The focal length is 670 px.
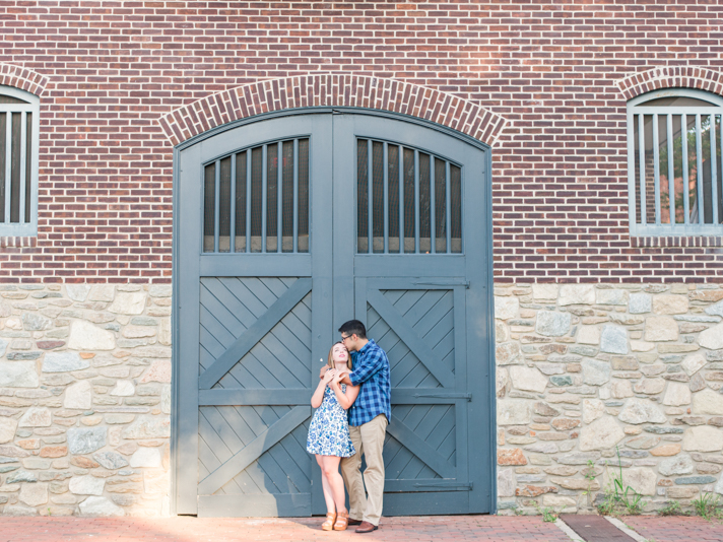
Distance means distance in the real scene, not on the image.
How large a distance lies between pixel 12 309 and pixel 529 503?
524 cm

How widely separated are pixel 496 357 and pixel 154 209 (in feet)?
11.8

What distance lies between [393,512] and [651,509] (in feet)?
8.01

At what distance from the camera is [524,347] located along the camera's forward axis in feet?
21.5

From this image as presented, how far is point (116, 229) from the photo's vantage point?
255 inches

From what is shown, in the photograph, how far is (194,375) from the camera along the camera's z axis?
21.1 ft

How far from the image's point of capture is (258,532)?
5.87 metres

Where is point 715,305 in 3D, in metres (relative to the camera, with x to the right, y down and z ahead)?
(3.46, 0.33, 6.66)

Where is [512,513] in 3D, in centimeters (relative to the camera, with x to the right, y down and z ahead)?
(143, 230, 643)

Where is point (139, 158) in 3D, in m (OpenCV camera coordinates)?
(-2.16, -1.09, 6.53)

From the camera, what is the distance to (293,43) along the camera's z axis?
668cm

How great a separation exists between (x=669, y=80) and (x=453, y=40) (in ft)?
7.22

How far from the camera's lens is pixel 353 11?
674cm

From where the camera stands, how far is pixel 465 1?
22.3 feet

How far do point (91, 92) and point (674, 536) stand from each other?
22.0 feet

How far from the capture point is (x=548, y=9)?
270 inches

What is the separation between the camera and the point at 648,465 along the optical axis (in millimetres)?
6473

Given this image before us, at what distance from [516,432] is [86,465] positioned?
4046mm
